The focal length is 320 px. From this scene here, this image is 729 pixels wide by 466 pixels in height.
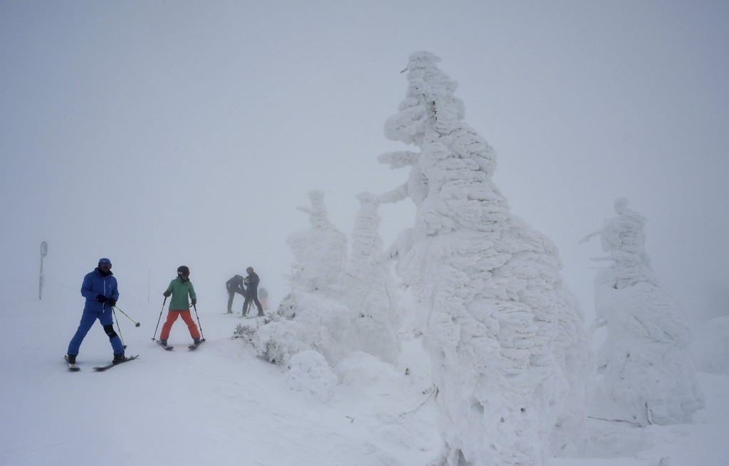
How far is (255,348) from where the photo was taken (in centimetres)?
927

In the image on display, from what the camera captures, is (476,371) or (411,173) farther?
(411,173)

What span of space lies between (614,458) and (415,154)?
296 inches

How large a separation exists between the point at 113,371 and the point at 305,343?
5.11 meters

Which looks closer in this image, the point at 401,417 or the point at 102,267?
the point at 102,267

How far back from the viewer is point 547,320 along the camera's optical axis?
18.2ft

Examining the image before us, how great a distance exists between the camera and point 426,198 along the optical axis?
674cm

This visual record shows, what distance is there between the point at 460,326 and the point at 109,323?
7179mm

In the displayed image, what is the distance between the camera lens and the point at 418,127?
6.38 m

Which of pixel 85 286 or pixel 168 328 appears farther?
pixel 168 328

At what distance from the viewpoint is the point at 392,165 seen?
7.29 meters

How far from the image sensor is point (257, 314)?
14.9m

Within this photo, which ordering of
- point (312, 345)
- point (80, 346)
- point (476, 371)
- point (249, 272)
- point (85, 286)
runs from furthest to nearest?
point (249, 272) → point (312, 345) → point (80, 346) → point (85, 286) → point (476, 371)

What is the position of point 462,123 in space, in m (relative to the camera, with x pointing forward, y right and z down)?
(6.43, 1.99, -2.23)

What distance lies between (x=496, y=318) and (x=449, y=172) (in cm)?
278

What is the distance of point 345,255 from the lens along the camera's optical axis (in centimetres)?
1438

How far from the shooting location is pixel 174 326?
1271cm

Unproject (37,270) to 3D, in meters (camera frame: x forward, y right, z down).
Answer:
(32.56, -33.65, 3.88)

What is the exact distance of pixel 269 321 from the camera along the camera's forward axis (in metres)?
10.5

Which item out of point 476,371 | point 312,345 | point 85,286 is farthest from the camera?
point 312,345

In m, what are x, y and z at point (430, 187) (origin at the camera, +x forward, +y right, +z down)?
(6.51, 1.35, -0.94)

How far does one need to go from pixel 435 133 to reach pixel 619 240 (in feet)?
25.2

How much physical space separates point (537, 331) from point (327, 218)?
35.6 feet
